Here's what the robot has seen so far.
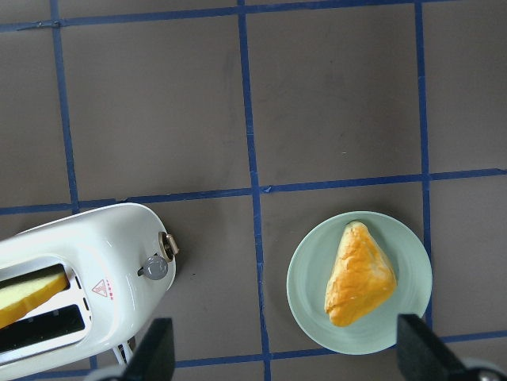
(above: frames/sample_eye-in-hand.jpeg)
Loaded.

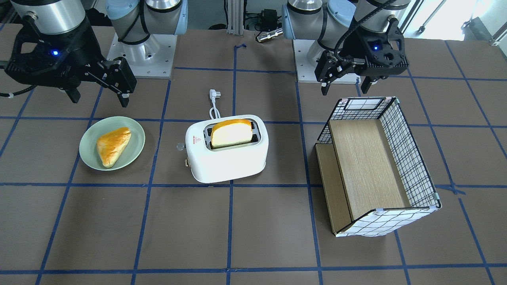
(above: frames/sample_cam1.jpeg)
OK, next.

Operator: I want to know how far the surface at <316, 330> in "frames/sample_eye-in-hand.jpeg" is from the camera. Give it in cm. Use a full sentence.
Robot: In camera coordinates, the surface at <316, 330> in "frames/sample_eye-in-hand.jpeg" has a depth of 51.5 cm.
